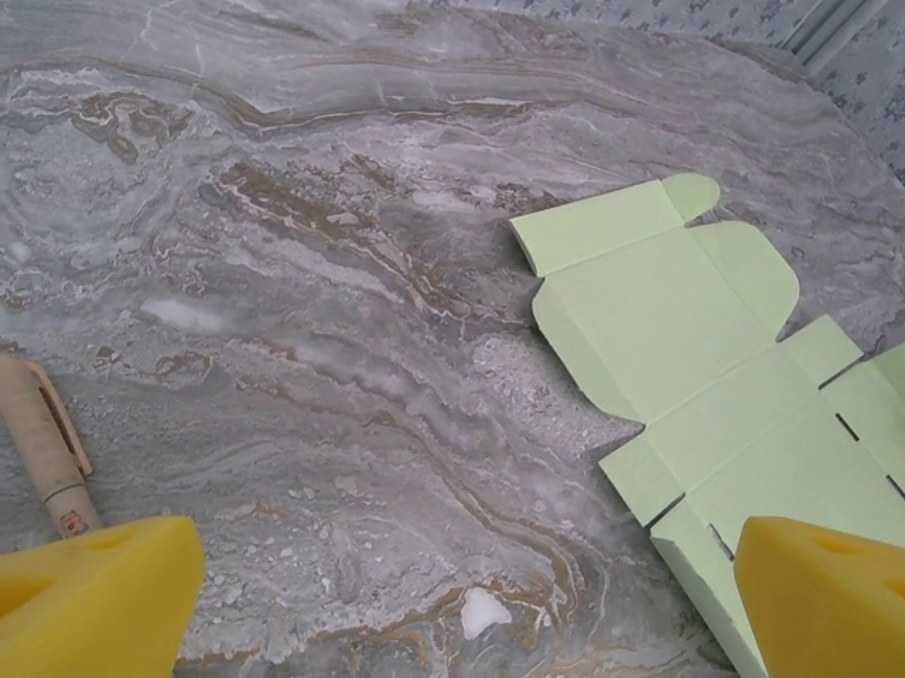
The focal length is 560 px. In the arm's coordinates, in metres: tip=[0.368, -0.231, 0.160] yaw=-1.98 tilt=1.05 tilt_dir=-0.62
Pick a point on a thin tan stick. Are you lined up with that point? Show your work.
Thin tan stick: at (50, 452)
Where the gripper would land, going straight down: (337, 627)
Error right in the image ≈ -0.111 m
Error up in the image ≈ 0.051 m
Image right, in the arm's axes = (cos(yaw), sin(yaw)) = (cos(-1.98), sin(-1.98)) = (-0.398, -0.917)
Image up, in the arm's axes = (-sin(yaw), cos(yaw)) = (0.917, -0.398)
Move = error right × image right + error up × image up = -0.111 × (-0.398, -0.917) + 0.051 × (0.917, -0.398) = (0.091, 0.081) m
Target = tip + move = (0.368, -0.231) + (0.091, 0.081) = (0.459, -0.150) m
Distance to move = √(0.091² + 0.081²) = 0.122 m
Lined up (within 0.02 m)? 0.122 ≥ 0.02, so no
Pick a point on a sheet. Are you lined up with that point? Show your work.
Sheet: at (679, 325)
Where the gripper would land, going straight down: (337, 627)
Error right in the image ≈ 0.192 m
Error up in the image ≈ 0.176 m
Image right, in the arm's axes = (cos(yaw), sin(yaw)) = (cos(-1.98), sin(-1.98)) = (-0.398, -0.917)
Image up, in the arm's axes = (-sin(yaw), cos(yaw)) = (0.917, -0.398)
Move = error right × image right + error up × image up = 0.192 × (-0.398, -0.917) + 0.176 × (0.917, -0.398) = (0.085, -0.246) m
Target = tip + move = (0.368, -0.231) + (0.085, -0.246) = (0.453, -0.477) m
Distance to move = √(0.085² + (-0.246)²) = 0.260 m
Lined up (within 0.02 m)? 0.260 ≥ 0.02, so no
